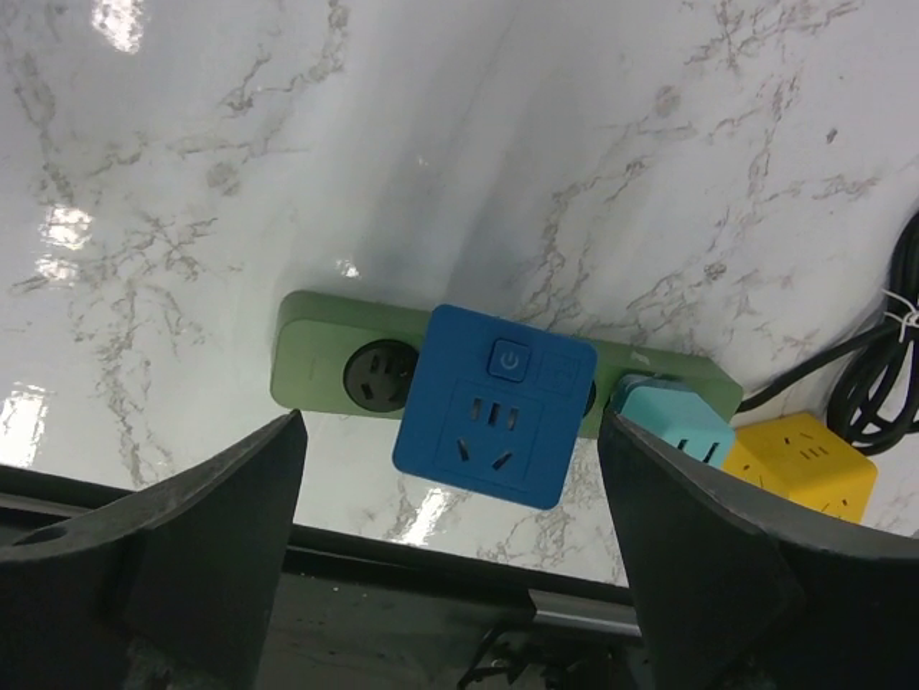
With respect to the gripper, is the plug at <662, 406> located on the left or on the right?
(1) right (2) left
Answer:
1
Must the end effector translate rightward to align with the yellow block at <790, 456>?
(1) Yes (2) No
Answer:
1
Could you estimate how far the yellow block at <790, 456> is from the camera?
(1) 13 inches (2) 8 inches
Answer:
1
